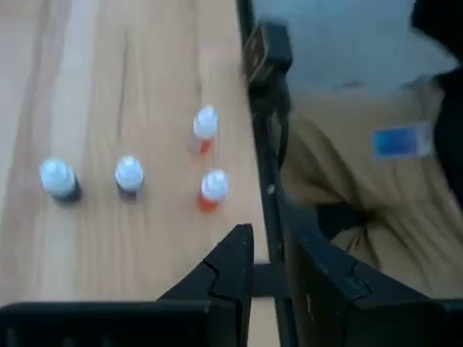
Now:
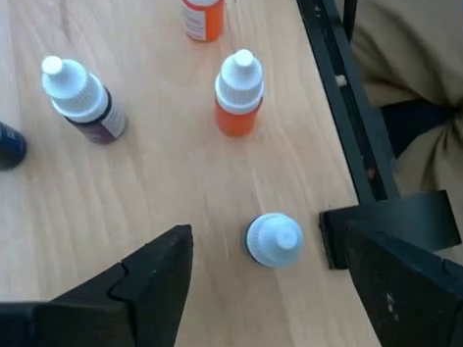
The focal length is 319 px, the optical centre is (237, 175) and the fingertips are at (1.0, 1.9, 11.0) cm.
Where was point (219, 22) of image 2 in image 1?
[208, 148]
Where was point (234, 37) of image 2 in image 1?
[215, 156]
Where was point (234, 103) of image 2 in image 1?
[210, 197]
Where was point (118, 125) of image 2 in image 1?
[141, 194]
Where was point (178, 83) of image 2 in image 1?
[178, 175]
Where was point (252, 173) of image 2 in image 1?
[211, 236]
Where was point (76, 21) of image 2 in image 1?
[125, 127]
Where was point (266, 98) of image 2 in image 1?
[227, 195]
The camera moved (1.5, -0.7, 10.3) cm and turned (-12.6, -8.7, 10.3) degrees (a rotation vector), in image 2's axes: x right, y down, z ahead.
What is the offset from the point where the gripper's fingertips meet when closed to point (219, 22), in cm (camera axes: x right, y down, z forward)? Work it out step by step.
Same point in image 1: (208, 148)
Lens distortion: small
With the camera's turn undone = (208, 148) rotated by (12.6, 8.7, -10.3) degrees = (245, 77)
Parallax in y = 77 - 22 = 55 px
Pixels from centre = 77 - 175 = -98 px
Depth = (focal length * move down - pixels from centre * move ahead) / parallax = (319 * (-0.7) - (-98) * 10.3) / 55 = (-223.3 - (-1009.4)) / 55 = 786.1 / 55 = 14.3 cm
Right of the camera = (x - centre x) * depth / focal length = (219 - 237) * 14.3 / 319 = -0.8 cm
Down from the camera = (y - centre y) * depth / focal length = (22 - 175) * 14.3 / 319 = -6.9 cm
From the fingertips = (right, down, depth) - fingertips = (-0.8, -6.9, 14.3) - (1.0, 1.9, 11.0) = (-1.8, -8.8, 3.3) cm
Between the fingers? no
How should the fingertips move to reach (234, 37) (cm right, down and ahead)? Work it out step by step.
Same point in image 1: (215, 156)
Lens distortion: small
With the camera's turn undone = (215, 156) rotated by (12.6, 8.7, -10.3) degrees = (254, 84)
Parallax in y = 84 - 37 = 47 px
Pixels from centre = 84 - 175 = -91 px
Depth = (focal length * move down - pixels from centre * move ahead) / parallax = (319 * (-0.7) - (-91) * 10.3) / 47 = (-223.3 - (-937.3)) / 47 = 714 / 47 = 15.2 cm
Right of the camera = (x - centre x) * depth / focal length = (234 - 237) * 15.2 / 319 = -0.1 cm
Down from the camera = (y - centre y) * depth / focal length = (37 - 175) * 15.2 / 319 = -6.6 cm
From the fingertips = (right, down, depth) - fingertips = (-0.1, -6.6, 15.2) - (1.0, 1.9, 11.0) = (-1.1, -8.5, 4.2) cm
Between the fingers? no
